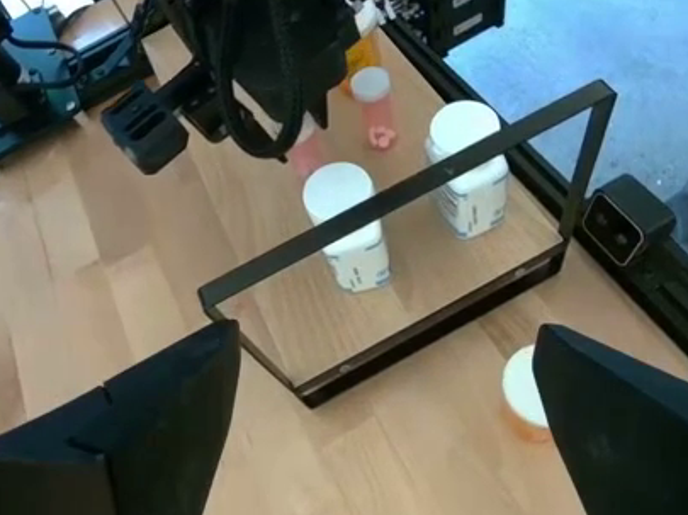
Q: The pale round cap located at (517, 383) is the target. How far do I shift sideways and vertically to align? Use inches.
A: right by 3.4 inches, down by 4.4 inches
